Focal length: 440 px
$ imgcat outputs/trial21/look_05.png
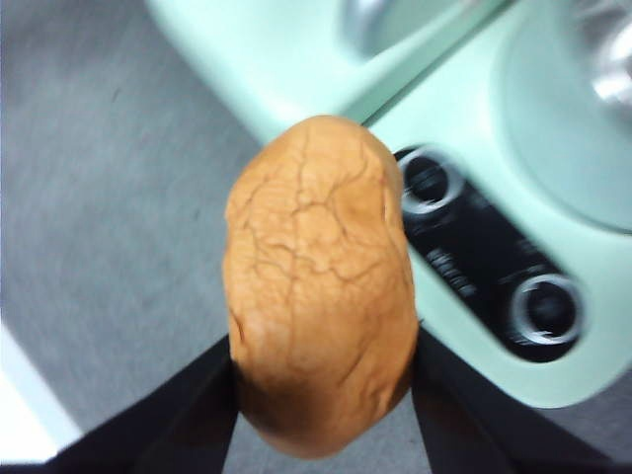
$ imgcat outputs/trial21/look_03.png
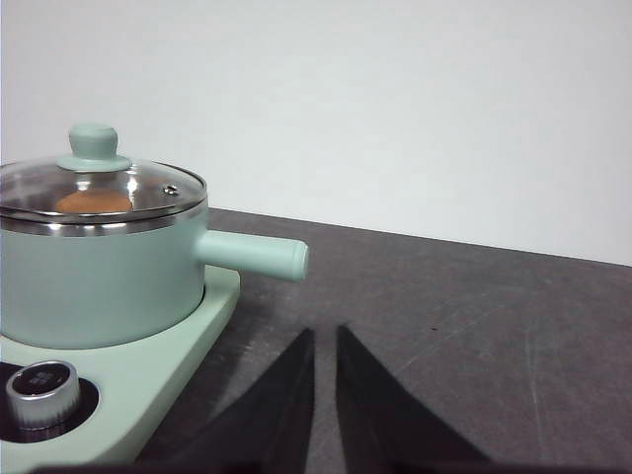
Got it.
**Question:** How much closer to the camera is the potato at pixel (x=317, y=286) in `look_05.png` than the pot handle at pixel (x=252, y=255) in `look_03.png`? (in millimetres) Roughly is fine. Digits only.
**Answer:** 227

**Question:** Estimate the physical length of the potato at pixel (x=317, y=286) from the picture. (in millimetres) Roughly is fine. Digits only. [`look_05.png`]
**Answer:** 81

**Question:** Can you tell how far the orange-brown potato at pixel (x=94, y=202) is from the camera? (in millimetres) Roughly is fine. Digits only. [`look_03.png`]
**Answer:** 277

